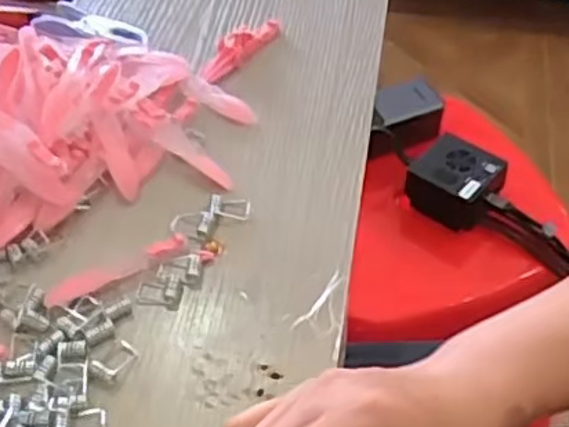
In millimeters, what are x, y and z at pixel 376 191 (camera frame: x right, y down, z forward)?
(98, -24, 831)

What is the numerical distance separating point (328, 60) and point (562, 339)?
248 millimetres

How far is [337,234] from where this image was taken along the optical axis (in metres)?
0.417

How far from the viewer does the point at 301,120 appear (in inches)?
18.59

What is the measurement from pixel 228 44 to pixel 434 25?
1.416 m

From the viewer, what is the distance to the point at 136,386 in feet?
1.160

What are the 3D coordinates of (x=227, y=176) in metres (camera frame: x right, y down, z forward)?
(-0.032, -0.021, 0.435)

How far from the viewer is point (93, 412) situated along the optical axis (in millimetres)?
343

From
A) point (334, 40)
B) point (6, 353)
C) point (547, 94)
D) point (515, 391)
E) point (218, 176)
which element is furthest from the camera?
point (547, 94)

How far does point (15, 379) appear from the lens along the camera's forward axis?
353 millimetres

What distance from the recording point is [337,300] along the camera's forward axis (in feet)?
1.263

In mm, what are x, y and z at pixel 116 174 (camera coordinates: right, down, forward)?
(-94, -22, 430)

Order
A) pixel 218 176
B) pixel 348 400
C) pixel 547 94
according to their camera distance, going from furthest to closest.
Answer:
pixel 547 94 > pixel 218 176 > pixel 348 400

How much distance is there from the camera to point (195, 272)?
1.289 ft

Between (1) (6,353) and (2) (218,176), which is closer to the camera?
(1) (6,353)

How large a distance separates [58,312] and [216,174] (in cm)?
11.7

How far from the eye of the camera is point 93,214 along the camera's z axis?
0.429 m

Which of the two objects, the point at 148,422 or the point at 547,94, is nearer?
the point at 148,422

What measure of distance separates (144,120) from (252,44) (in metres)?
0.103

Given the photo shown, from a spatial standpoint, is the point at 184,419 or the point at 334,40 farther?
the point at 334,40

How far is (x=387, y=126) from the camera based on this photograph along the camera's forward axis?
0.813 m

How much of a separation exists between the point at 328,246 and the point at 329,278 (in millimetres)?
23

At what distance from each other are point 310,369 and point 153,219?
125 mm
